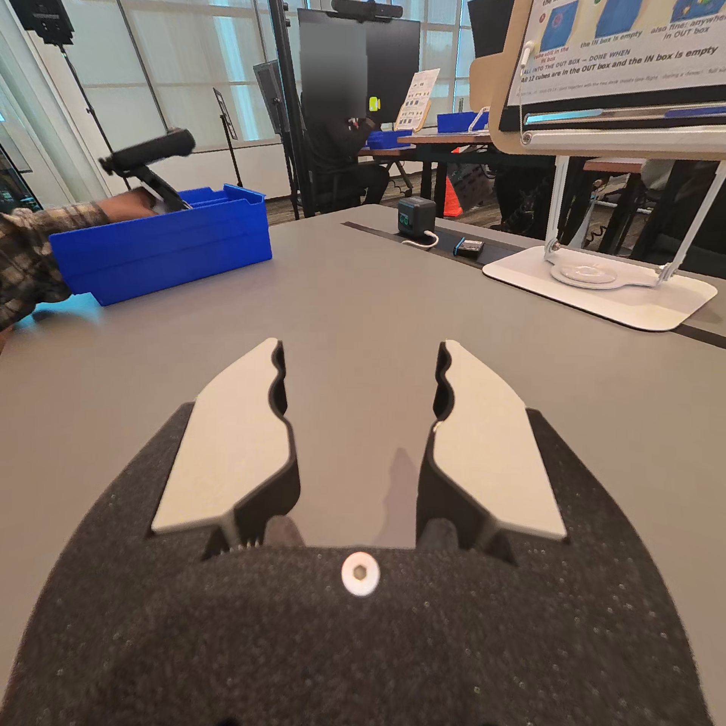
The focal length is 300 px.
Figure out whether the surface at (63, 485) or the surface at (242, 75) is nearer the camera. surface at (63, 485)
The surface at (242, 75) from the surface at (112, 506), distance (centimeters)? 582.6
Is the camera more than 10 cm away from the surface at (112, 506)? nope
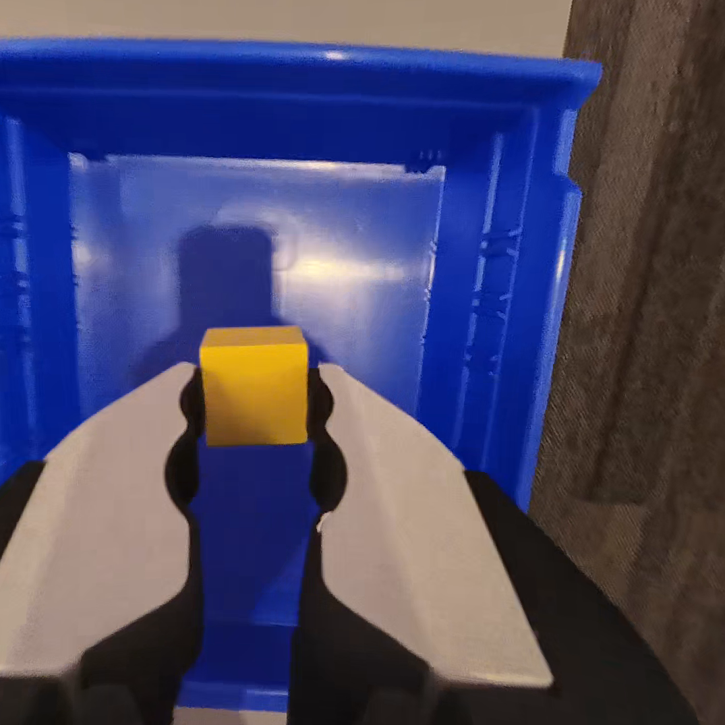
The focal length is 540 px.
Figure out whether the surface at (151, 56) or the surface at (296, 154) is nearer the camera. surface at (151, 56)
The surface at (151, 56) from the surface at (193, 724), distance (centimeters)? 36.5
Is the camera more than 40 cm away from the surface at (252, 146)? nope
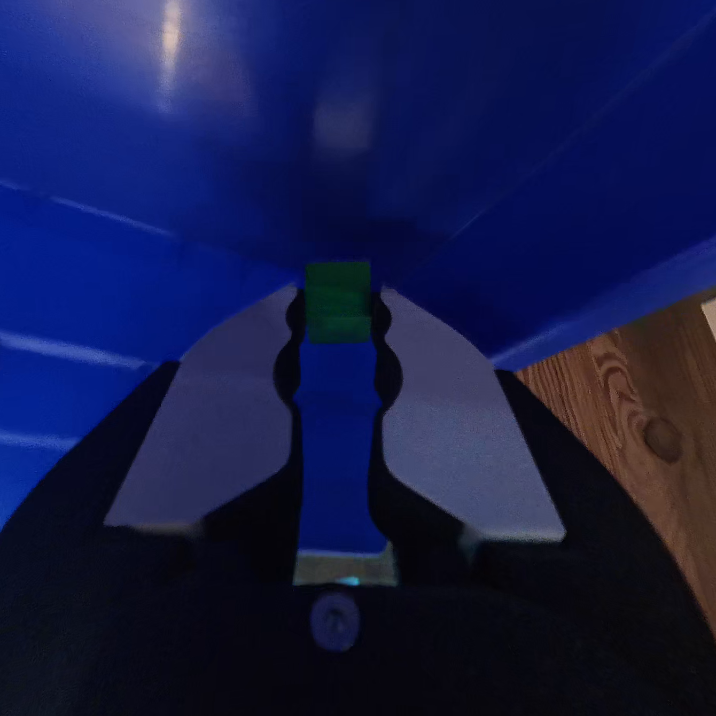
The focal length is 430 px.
Figure out whether the surface at (421, 244) or the surface at (274, 72) is nearer the camera. surface at (274, 72)
The surface at (163, 274) from the surface at (500, 639), distance (centimeters)? 13.7
Is the camera more than 20 cm away from the surface at (417, 515)? nope
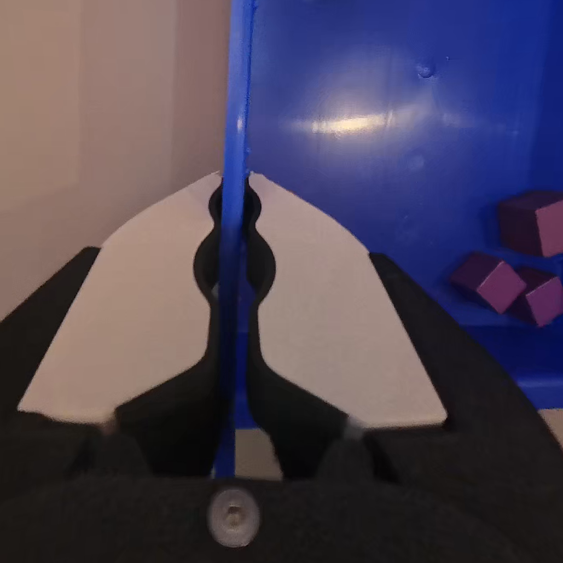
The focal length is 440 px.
Figure out whether the surface at (493, 144) or the surface at (261, 114) is nearer the camera. surface at (261, 114)
The surface at (25, 30) from the surface at (261, 114), distance (centimeters)? 10.4
Is the camera more than 6 cm away from the surface at (51, 3)? yep
